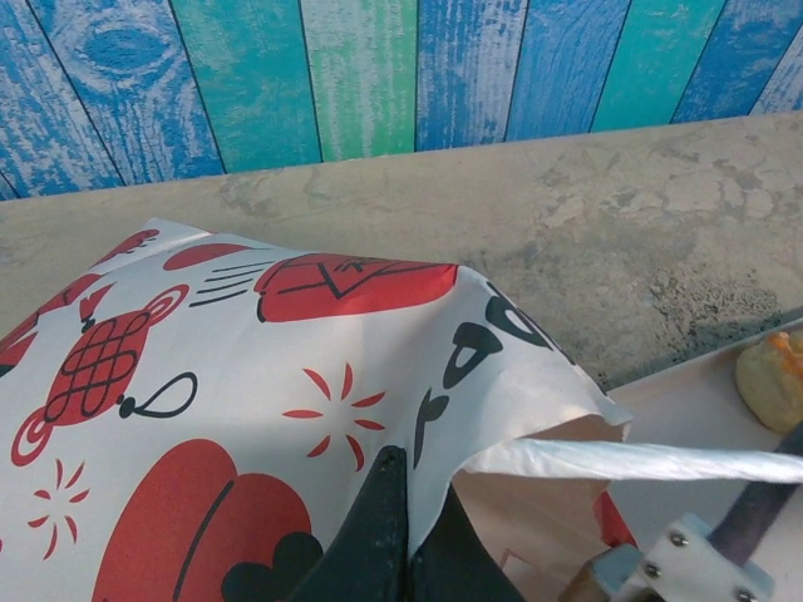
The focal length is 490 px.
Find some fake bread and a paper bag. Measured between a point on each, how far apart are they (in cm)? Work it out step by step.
Fake bread: at (771, 364), depth ≈ 29.3 cm
Paper bag: at (202, 398), depth ≈ 14.2 cm
Offset in the image plane ≈ 28.1 cm
Depth offset = 29.3 − 14.2 = 15.1 cm
Total distance = √(offset in the image plane² + depth offset²) = √(28.1² + 15.1²) = 31.9 cm
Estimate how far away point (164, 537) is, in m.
0.123
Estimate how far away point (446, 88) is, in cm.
45.5
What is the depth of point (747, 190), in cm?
44.9
